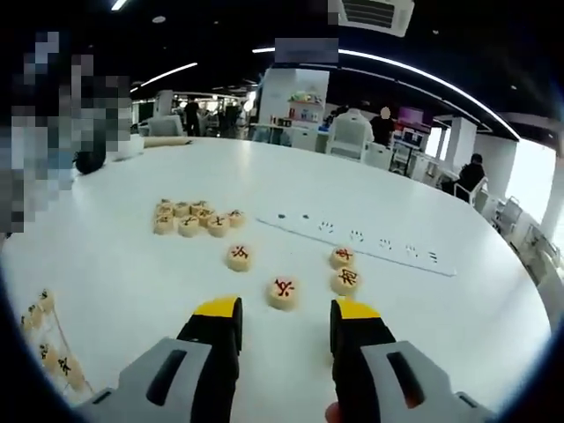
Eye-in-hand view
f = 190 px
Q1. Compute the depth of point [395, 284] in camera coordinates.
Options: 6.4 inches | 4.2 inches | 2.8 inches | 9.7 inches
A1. 6.4 inches

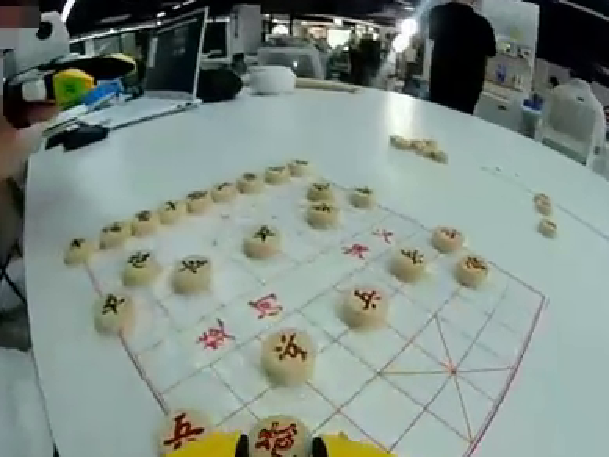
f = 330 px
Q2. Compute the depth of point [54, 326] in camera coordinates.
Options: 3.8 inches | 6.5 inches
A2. 6.5 inches

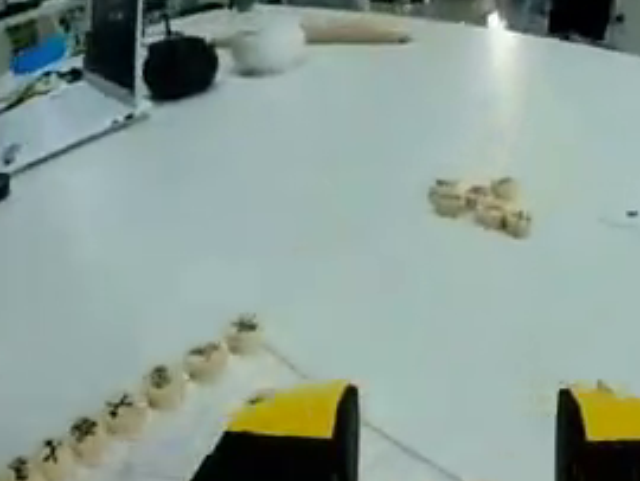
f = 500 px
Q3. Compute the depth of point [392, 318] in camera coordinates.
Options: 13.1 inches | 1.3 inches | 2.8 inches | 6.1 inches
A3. 13.1 inches

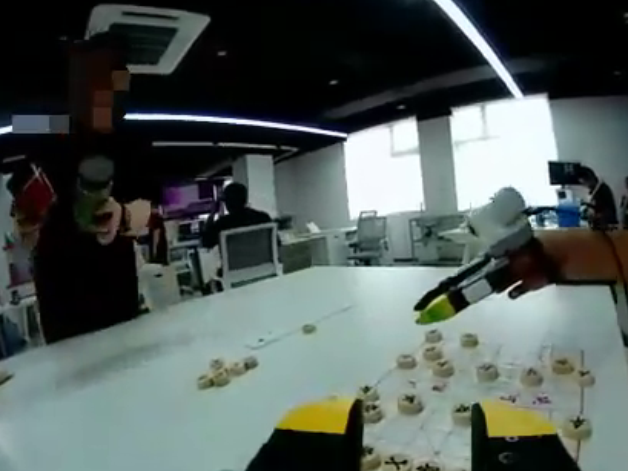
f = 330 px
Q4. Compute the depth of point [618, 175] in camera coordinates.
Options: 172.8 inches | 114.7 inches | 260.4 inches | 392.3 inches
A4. 114.7 inches

